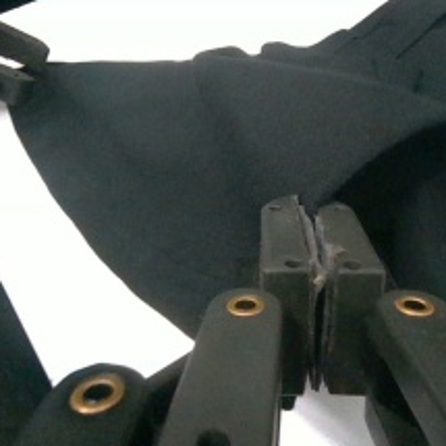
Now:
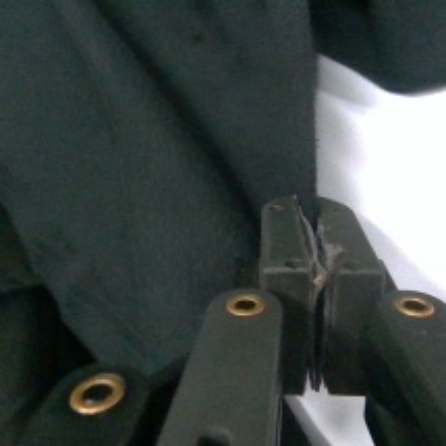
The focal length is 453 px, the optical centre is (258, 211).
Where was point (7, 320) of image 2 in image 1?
out of view
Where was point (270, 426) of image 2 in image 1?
on the gripper
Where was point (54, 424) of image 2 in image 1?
on the gripper
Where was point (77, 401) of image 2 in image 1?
on the gripper
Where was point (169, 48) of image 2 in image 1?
hidden
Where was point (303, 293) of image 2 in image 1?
on the gripper
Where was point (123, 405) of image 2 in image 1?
on the gripper
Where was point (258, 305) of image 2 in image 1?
on the gripper
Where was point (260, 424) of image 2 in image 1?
on the gripper
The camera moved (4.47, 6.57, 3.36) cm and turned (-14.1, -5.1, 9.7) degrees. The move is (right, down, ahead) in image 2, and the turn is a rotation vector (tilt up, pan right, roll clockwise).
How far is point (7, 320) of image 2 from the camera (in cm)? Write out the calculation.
Same point in image 1: out of view, so can't triangulate
Depth by eye ≈ 17.3 cm
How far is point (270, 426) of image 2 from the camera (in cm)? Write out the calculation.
Same point in image 1: it moves with the camera, so can't triangulate
Depth by eye ≈ 5.0 cm
